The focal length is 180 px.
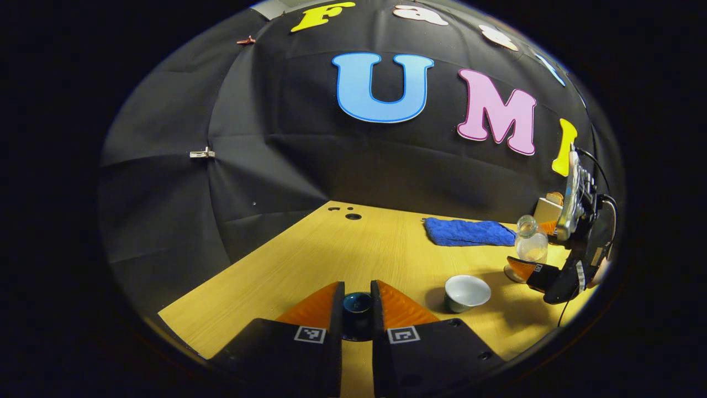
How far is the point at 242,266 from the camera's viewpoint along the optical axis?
10.60 inches

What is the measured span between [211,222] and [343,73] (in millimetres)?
758

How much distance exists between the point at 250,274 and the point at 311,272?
0.117 metres

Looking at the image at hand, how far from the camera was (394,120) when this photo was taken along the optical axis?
1.600 feet

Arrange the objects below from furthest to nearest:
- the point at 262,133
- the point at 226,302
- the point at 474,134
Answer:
the point at 262,133 → the point at 474,134 → the point at 226,302

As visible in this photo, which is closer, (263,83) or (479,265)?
(479,265)

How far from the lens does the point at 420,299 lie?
23.2 cm

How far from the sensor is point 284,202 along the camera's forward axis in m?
0.701

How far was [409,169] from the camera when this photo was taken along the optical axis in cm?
56.8

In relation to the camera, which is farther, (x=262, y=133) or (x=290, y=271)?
(x=262, y=133)

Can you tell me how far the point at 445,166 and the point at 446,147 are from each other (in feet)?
0.240

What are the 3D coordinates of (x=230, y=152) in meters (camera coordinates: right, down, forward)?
(-0.472, -0.212, 0.525)

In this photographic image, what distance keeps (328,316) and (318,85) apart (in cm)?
67.4

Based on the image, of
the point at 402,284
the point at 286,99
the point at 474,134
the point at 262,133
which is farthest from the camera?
the point at 262,133

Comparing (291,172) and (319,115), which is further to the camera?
(291,172)

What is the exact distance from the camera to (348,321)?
9.1 centimetres

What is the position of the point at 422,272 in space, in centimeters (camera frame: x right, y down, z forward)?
(14.0, 16.5, 30.9)

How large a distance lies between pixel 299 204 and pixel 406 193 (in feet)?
1.449

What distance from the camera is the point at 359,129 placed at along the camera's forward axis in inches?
21.14

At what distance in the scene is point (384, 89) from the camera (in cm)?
44.8

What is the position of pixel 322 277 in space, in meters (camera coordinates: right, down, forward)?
(-0.056, 0.156, 0.287)

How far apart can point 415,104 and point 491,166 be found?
0.357 m

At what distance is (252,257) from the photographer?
307 mm
